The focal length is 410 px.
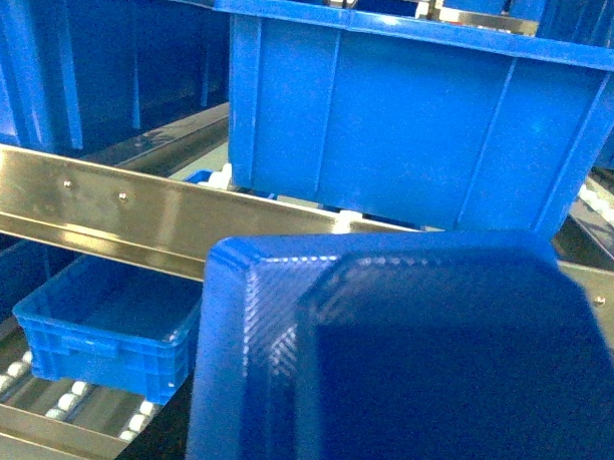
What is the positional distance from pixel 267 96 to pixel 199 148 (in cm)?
24.6

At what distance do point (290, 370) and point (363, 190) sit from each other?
0.320 metres

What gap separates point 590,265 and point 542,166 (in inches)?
4.84

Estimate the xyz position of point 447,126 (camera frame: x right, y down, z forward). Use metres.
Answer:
(0.116, -0.085, 0.335)

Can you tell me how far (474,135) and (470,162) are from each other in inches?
0.91

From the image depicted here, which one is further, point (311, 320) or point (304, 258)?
point (304, 258)

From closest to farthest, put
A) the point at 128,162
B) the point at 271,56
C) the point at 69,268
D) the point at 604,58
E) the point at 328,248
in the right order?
1. the point at 328,248
2. the point at 604,58
3. the point at 271,56
4. the point at 128,162
5. the point at 69,268

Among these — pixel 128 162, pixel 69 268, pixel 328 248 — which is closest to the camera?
pixel 328 248

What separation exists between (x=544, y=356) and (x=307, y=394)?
0.037m

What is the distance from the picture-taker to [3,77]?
14.02 inches

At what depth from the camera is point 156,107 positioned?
1.679 ft

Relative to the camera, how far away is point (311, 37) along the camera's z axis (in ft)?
1.074

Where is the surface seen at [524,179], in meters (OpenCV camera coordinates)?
(0.185, -0.043, 0.342)

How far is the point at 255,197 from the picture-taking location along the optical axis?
13.09 inches

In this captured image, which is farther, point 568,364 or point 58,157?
point 58,157

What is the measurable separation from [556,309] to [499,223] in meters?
0.326

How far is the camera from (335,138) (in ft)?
1.185

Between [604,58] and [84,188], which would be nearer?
[604,58]

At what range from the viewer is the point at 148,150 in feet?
1.555

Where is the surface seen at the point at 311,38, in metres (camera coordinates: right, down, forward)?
(0.004, -0.154, 0.328)

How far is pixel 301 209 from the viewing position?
0.333 meters

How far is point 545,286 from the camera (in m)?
0.069

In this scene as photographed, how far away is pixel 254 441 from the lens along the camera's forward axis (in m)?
0.062
